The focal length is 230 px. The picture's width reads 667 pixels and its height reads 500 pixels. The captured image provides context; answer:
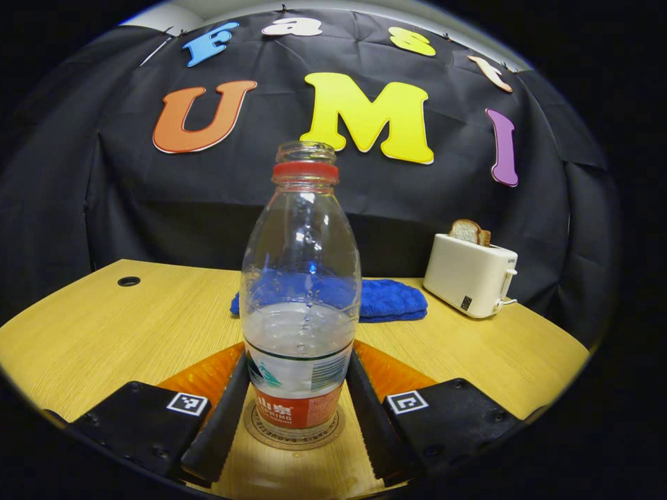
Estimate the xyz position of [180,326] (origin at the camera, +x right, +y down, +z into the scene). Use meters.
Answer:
(-0.208, 0.121, 0.236)

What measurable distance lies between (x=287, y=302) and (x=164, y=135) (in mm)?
603

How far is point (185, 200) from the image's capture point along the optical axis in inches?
16.44

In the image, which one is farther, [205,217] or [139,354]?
[205,217]

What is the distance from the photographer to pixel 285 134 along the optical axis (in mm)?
436

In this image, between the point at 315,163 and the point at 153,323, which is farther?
the point at 153,323

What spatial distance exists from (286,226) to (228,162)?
17.62 inches

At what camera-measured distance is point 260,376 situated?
8.9cm

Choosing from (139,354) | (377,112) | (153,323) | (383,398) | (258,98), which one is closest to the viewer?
(383,398)

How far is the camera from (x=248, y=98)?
395mm

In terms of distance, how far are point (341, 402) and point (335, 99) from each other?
0.650m

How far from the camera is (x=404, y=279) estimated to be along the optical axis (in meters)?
0.563

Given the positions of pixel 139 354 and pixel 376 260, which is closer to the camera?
pixel 139 354

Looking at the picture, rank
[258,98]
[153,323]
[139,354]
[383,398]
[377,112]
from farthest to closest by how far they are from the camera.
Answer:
1. [377,112]
2. [258,98]
3. [153,323]
4. [139,354]
5. [383,398]

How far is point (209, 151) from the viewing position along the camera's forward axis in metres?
0.404

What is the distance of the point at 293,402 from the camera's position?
0.087m

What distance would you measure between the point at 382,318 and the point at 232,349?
265 mm

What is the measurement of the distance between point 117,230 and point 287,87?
649 mm

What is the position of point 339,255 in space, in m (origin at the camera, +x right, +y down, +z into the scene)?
(0.003, 0.003, 0.093)

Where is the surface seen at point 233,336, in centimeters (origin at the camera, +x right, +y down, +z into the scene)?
(-12.6, 12.9, 24.7)

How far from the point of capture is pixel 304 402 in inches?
3.49

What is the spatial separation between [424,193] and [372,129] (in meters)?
0.220

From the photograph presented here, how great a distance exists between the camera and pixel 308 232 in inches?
3.50
